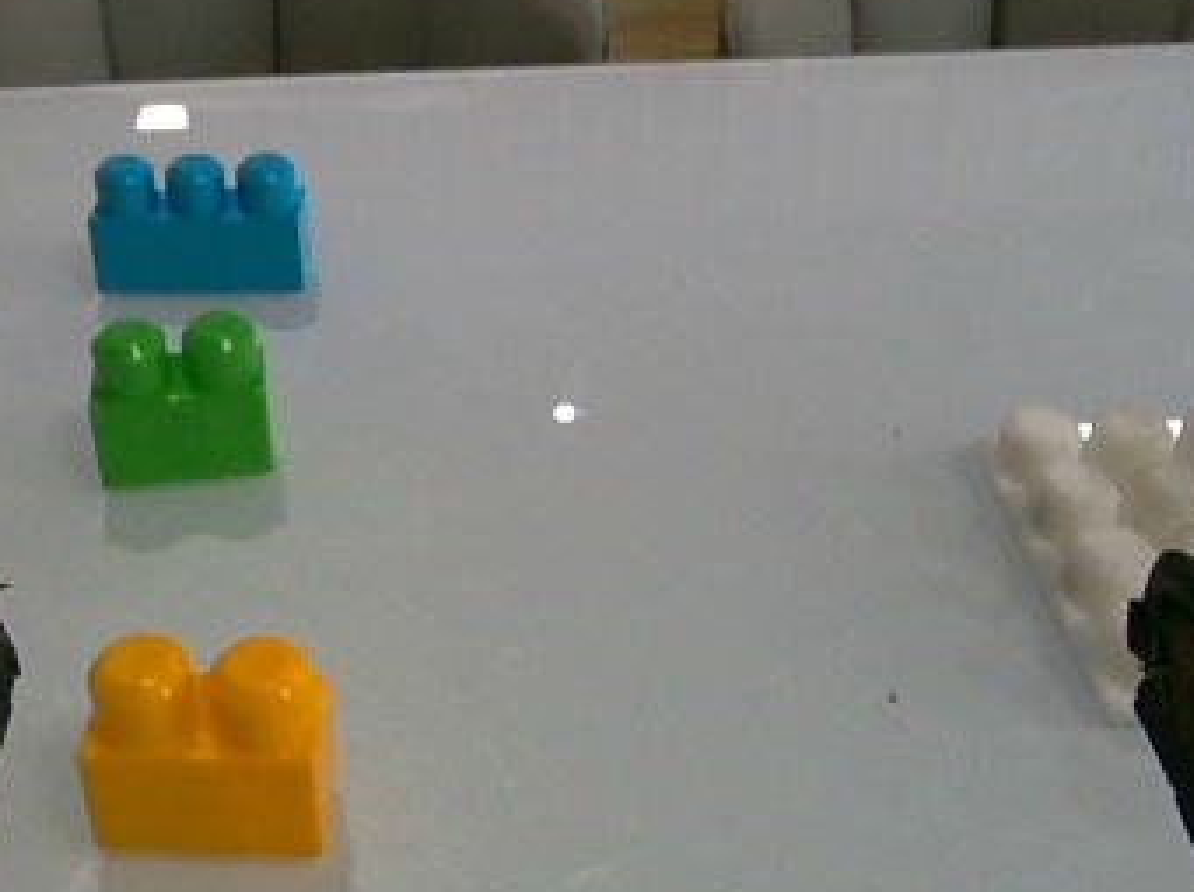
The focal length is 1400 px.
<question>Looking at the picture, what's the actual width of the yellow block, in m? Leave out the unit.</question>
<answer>0.066</answer>
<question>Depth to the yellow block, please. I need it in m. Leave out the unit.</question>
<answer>0.367</answer>
